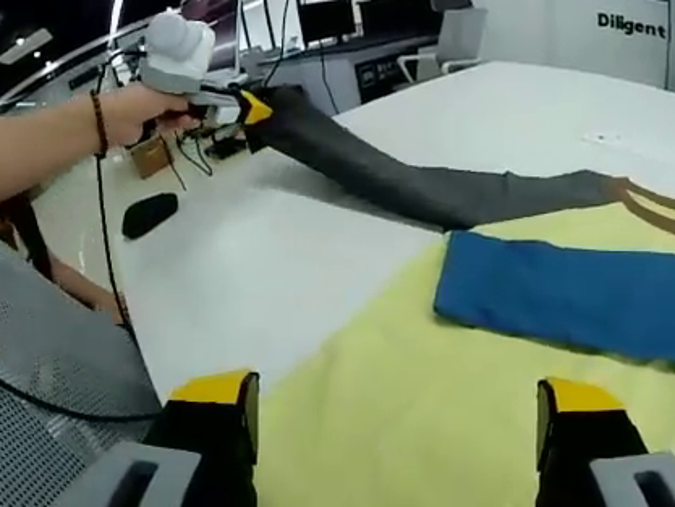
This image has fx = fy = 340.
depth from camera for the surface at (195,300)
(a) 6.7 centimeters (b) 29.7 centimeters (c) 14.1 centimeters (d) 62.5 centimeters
(b)
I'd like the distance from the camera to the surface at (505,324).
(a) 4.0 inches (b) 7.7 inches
(b)
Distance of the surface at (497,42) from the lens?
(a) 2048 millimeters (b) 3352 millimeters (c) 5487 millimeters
(a)
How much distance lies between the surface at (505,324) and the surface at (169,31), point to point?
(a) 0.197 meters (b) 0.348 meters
(b)
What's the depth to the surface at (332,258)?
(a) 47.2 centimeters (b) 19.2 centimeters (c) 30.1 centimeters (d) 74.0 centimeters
(c)
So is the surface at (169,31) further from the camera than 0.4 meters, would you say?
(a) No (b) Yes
(a)
